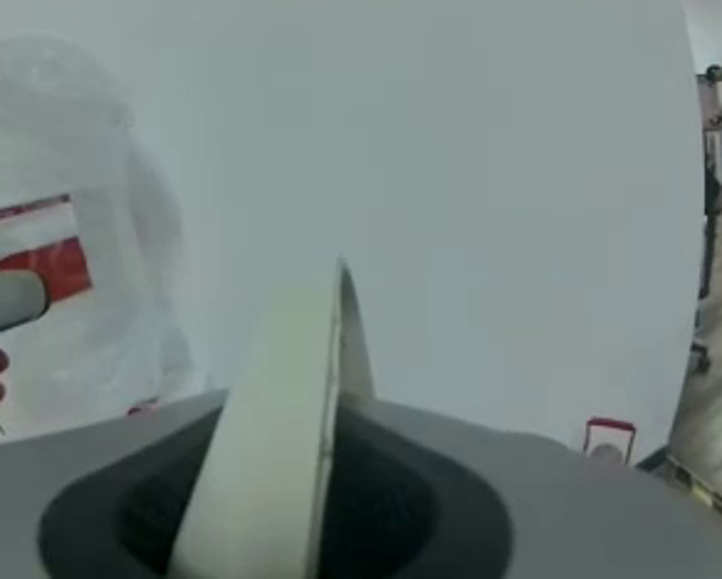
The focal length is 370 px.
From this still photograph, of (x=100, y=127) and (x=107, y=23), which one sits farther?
(x=107, y=23)

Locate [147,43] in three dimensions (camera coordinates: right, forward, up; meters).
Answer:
(-0.294, 0.390, 0.342)

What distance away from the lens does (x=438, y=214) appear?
60.1 cm

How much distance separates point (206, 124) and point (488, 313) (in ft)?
1.881

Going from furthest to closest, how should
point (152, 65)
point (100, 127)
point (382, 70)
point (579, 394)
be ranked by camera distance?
point (579, 394) > point (382, 70) > point (152, 65) > point (100, 127)

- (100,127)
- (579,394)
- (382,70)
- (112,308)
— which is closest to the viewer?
(100,127)

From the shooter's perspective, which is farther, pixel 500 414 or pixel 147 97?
pixel 500 414

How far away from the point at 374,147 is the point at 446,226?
0.581 feet

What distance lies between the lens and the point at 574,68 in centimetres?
59.6

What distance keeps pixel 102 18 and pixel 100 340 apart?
1.488 ft

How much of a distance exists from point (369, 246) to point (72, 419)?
0.462 m

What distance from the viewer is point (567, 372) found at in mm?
812

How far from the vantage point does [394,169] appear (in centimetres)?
55.6

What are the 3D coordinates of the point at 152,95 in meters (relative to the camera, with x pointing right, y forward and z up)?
(-0.289, 0.417, 0.267)

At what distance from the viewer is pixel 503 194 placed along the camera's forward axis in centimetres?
62.5

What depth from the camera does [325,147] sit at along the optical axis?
0.515 m

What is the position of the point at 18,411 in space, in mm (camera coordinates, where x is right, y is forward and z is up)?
(-352, 299, -154)

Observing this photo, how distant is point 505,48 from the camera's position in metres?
0.546

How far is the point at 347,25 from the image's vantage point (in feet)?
1.526

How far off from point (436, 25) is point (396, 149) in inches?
8.44

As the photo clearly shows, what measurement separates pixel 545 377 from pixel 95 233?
2.782ft

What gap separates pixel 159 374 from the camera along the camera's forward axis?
0.413 metres
